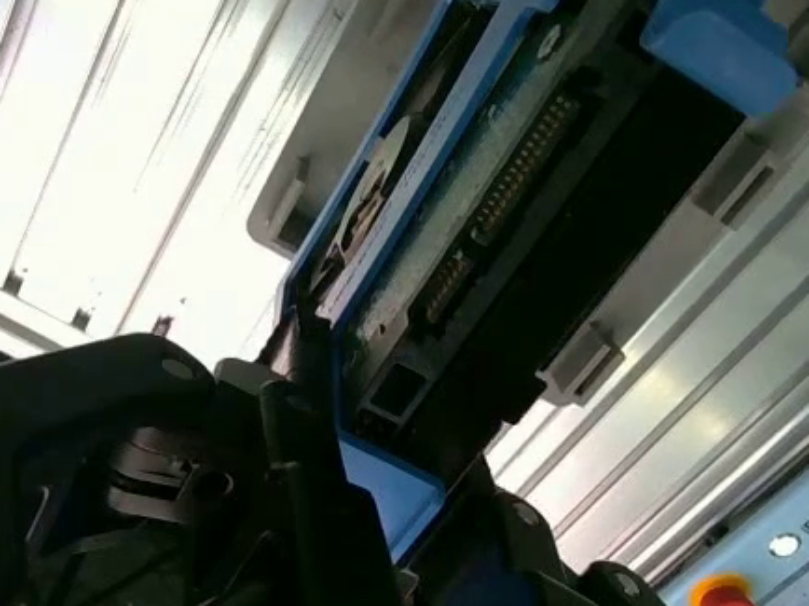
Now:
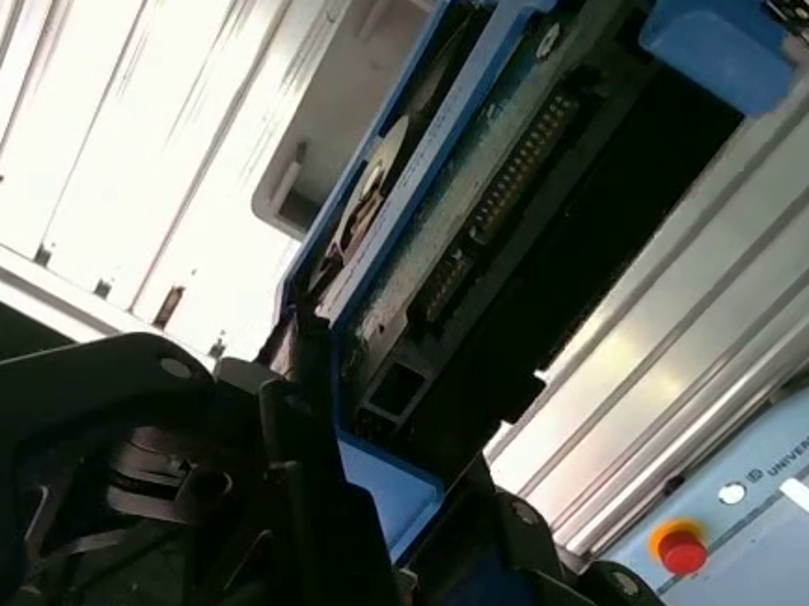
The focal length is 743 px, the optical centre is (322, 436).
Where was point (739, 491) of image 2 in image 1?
[792, 543]
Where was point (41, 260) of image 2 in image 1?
[11, 287]
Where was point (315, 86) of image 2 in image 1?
[320, 92]
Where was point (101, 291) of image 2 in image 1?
[79, 322]
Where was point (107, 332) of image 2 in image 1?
hidden
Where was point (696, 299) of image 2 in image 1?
[747, 330]
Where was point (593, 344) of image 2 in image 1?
[630, 379]
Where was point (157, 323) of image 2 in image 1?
hidden
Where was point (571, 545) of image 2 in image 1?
hidden
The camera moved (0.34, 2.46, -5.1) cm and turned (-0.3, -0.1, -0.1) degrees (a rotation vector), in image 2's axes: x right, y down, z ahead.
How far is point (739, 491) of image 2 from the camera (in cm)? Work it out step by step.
In image 1: (792, 543)
Lens distortion: small
With the camera's turn undone = (792, 543) rotated by (0.3, 0.1, 0.1) degrees = (793, 540)
Shift in x = 793 - 739 = 54 px
Pixels from centre = 793 - 322 = 471 px
Depth = (focal length * move right - pixels from centre * move ahead) / shift = (743 * 0.34 - 471 * (-5.1)) / 54 = (252.62 - (-2402.1)) / 54 = 2654.72 / 54 = 49.2 cm
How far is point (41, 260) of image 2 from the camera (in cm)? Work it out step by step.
In image 1: (11, 287)
Lens distortion: small
With the camera's turn undone = (11, 287) rotated by (0.3, 0.1, 0.1) degrees = (12, 283)
Shift in x = 12 - 41 = -29 px
Pixels from centre = 12 - 322 = -310 px
Depth = (focal length * move right - pixels from centre * move ahead) / shift = (743 * 0.34 - (-310) * (-5.1)) / (-29) = (252.62 - 1581) / (-29) = -1328.38 / (-29) = 45.8 cm
